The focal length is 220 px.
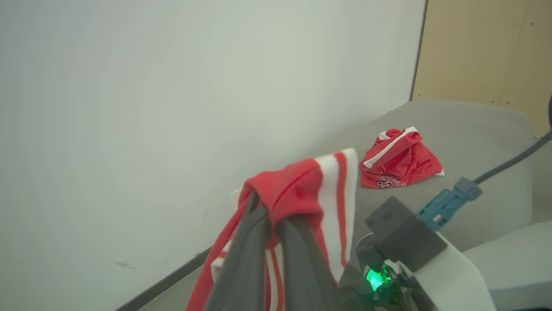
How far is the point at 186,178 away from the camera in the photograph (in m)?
0.639

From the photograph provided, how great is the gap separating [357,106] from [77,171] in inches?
47.39

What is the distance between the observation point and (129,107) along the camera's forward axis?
1.614ft

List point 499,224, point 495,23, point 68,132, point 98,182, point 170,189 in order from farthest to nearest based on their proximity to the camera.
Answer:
point 495,23
point 170,189
point 98,182
point 68,132
point 499,224

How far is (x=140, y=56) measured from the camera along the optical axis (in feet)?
1.558

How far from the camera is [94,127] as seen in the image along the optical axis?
0.457m

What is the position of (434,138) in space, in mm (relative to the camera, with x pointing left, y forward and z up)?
(-509, 677, 54)

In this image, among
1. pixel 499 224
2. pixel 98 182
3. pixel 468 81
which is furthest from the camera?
pixel 468 81

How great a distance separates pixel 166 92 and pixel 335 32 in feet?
2.413

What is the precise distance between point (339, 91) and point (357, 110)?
23.4 centimetres

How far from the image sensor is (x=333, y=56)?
93.2 cm

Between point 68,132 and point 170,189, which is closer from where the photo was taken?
point 68,132

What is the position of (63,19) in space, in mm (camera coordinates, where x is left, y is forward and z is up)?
(401, 369, 257)

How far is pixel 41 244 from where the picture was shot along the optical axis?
1.456 ft

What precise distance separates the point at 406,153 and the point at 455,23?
1.511m

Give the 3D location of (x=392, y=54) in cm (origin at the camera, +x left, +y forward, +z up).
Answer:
(-72.6, 130.8, 63.4)

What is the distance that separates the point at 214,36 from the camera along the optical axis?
57.4 cm

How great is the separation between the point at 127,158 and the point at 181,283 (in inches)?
17.88

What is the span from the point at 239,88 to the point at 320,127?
484 mm

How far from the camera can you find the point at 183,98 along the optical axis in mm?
568

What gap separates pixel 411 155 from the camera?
48.5 cm
